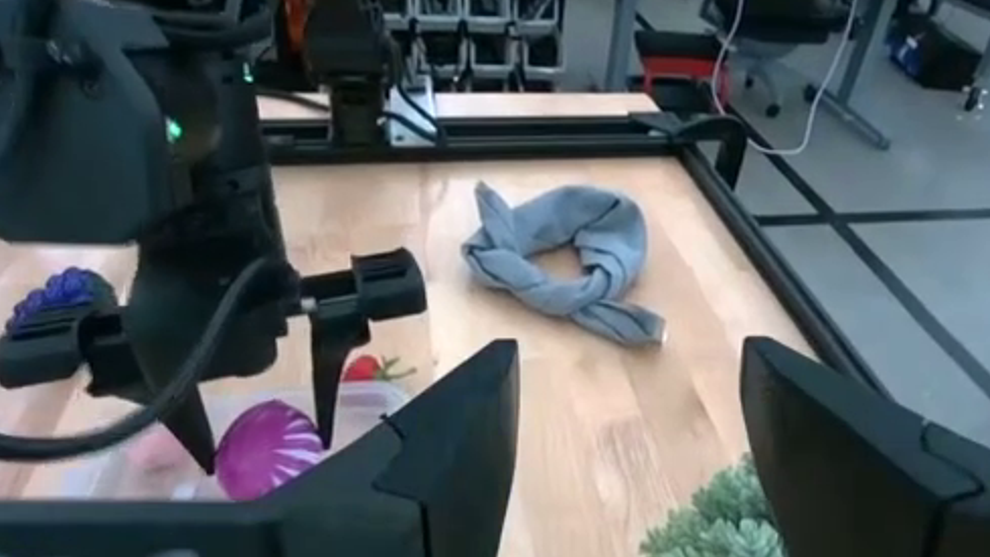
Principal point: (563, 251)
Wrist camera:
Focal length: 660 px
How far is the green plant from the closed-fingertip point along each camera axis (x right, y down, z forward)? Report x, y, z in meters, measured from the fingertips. (0.046, 0.098, 0.144)
